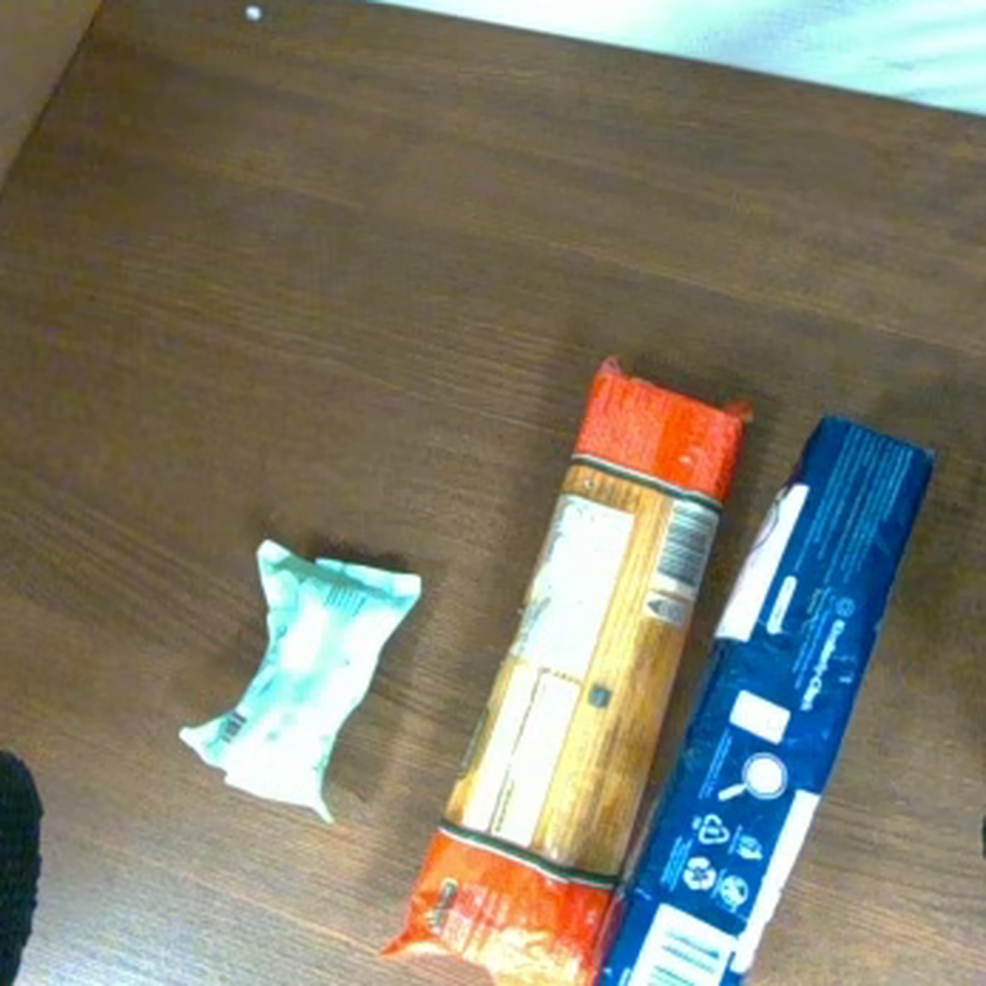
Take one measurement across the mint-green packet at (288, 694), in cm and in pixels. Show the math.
Real size ≈ 11.6 cm
Opposite edges: (248, 794), (342, 562)
Apparent size = sqrt((342 - 248)^2 + (794 - 562)^2) = 250 px
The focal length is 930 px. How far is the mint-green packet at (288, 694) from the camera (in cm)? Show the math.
Distance from the camera = focal length * real size / apparent size = 930 * 11.6 / 250 = 43.2 cm
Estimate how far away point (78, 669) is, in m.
0.487
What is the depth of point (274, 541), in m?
0.496
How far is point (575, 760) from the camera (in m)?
0.417
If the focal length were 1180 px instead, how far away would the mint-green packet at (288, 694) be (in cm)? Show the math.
Distance from the camera = focal length * real size / apparent size = 1180 * 11.6 / 250 = 54.8 cm
